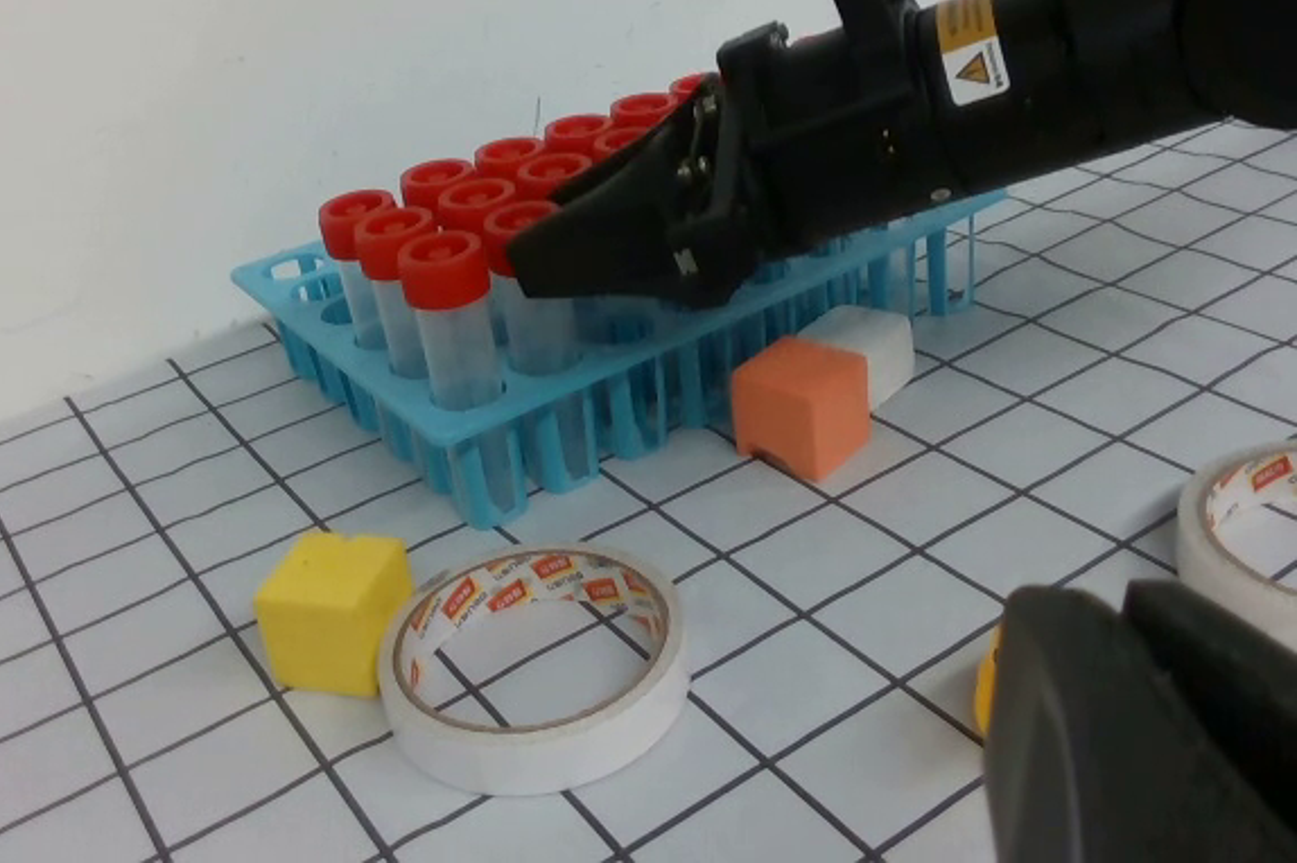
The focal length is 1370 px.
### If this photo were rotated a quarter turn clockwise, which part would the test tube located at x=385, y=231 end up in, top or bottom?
top

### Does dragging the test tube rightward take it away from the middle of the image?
no

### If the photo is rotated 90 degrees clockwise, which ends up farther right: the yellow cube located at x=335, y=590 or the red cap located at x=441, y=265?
the red cap

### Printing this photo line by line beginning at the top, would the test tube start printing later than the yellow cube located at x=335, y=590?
no

